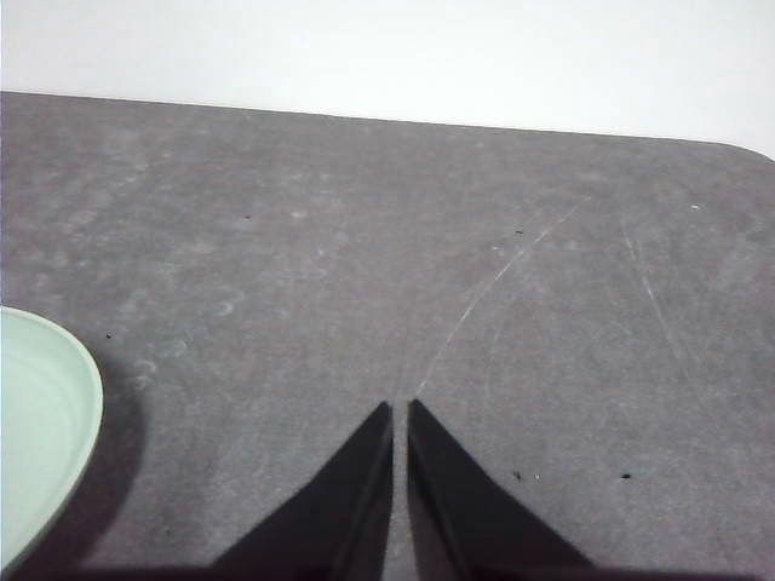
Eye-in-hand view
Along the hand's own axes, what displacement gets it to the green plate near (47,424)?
165 millimetres to the left, 80 millimetres down, 113 millimetres forward.
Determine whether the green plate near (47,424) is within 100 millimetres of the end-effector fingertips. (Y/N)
N.
